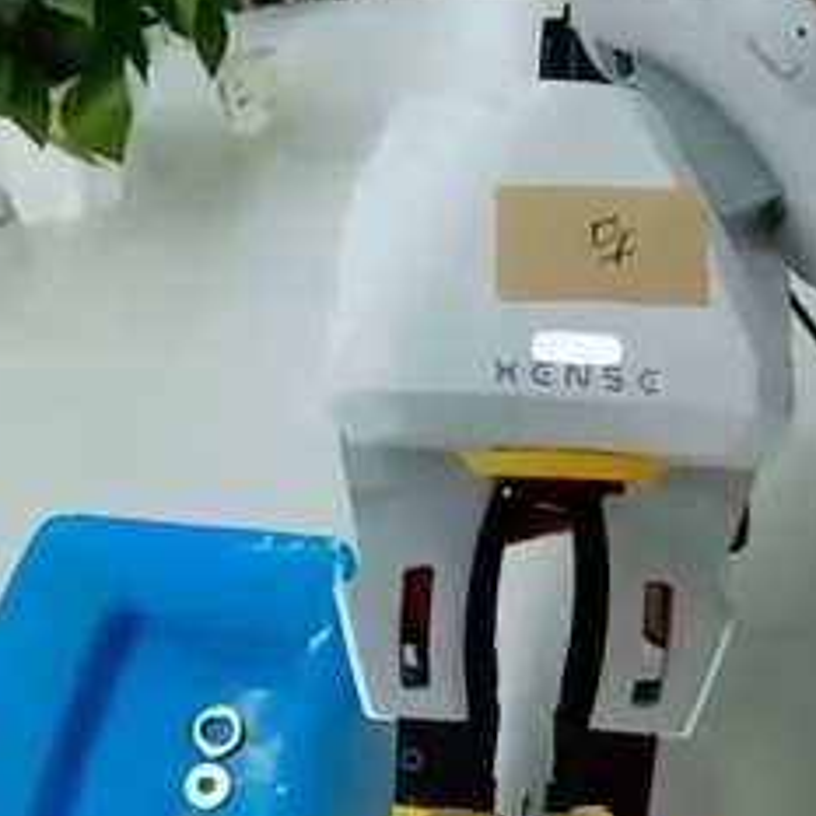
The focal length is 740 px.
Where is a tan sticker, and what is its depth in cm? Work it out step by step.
Pixel: (565, 243)
Edges: (499, 245), (705, 245)
Size in the image = 705 - 499 = 206 px
True size ≈ 2.5 cm
Distance = focal length · true size / size in the image = 740 · 2.5 / 206 = 9.0 cm
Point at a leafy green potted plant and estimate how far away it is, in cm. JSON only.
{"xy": [5, 50], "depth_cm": 36.0}
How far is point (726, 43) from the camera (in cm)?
7.8
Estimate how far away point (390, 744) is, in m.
0.233
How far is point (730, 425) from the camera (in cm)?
8.6
